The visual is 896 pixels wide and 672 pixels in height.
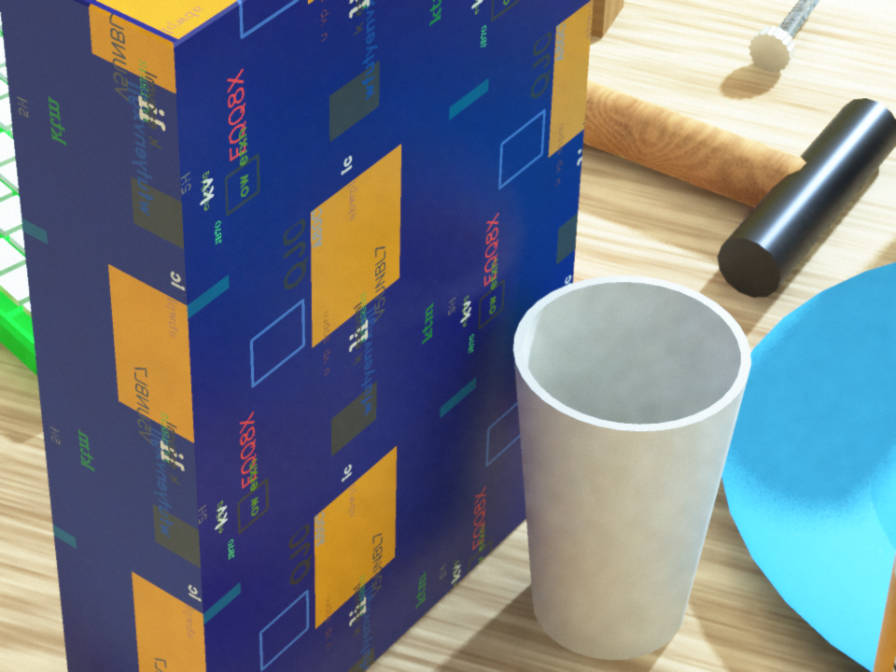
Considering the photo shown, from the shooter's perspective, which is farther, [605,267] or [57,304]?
[605,267]

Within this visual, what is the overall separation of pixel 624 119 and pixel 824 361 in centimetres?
15.1

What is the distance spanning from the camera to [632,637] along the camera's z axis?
2.833ft

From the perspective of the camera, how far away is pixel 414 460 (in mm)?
830

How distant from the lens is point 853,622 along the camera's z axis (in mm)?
868

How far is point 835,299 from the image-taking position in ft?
3.26

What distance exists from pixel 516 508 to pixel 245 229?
0.25 metres

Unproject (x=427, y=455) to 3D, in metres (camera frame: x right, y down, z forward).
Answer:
(-0.007, 0.038, 0.835)

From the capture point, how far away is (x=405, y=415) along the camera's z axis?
81.1 cm

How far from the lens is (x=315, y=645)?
82.7 cm

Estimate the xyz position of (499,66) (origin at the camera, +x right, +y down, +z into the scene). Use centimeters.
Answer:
(1.5, -7.8, 76.8)

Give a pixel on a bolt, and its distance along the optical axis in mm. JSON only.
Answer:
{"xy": [778, 40], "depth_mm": 1119}

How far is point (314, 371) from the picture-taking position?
0.75m

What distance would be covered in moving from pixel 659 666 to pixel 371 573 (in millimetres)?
104

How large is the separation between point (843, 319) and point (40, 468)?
301 millimetres

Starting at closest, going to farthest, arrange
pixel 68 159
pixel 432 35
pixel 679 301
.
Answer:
pixel 68 159
pixel 432 35
pixel 679 301

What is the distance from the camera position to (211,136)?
66.1 cm

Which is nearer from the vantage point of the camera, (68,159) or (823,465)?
(68,159)
